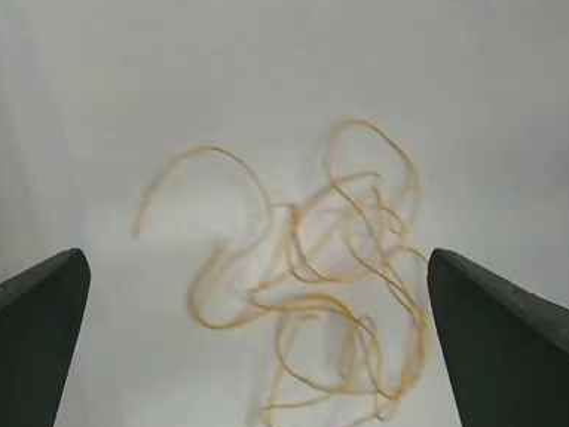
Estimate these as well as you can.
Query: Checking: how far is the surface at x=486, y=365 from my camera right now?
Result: Somewhere near 114 millimetres.
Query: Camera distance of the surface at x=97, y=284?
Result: The depth is 326 millimetres.
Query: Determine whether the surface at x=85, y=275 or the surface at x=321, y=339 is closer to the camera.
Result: The surface at x=85, y=275, it seems.
